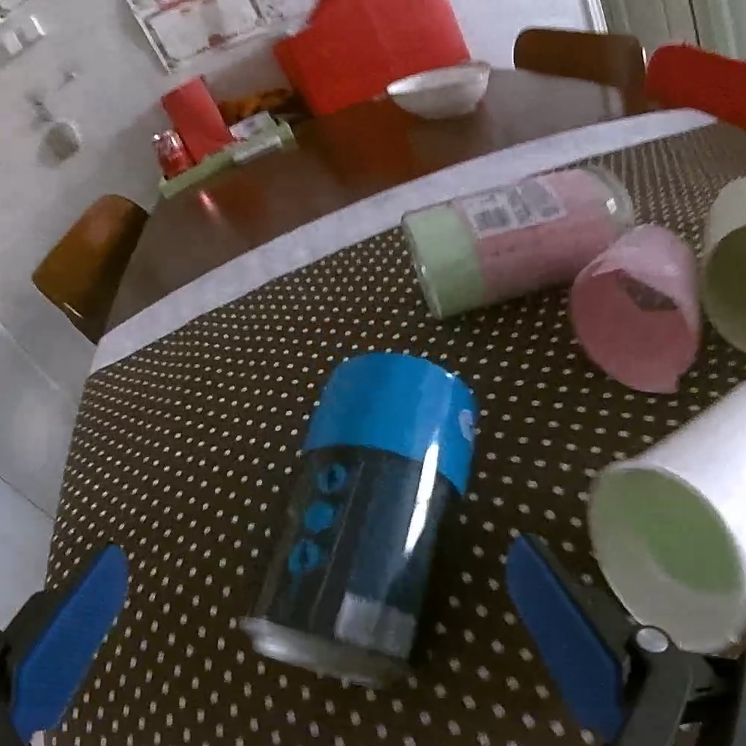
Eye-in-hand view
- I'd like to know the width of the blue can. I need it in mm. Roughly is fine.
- The estimated width of the blue can is 49mm.
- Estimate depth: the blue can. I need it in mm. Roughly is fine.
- In camera coordinates, the blue can has a depth of 148mm.
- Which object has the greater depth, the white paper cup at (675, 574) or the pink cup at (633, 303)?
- Of the two, the white paper cup at (675, 574) and the pink cup at (633, 303), the farther is the pink cup.
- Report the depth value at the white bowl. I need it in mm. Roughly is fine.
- The distance from the camera to the white bowl is 538mm.
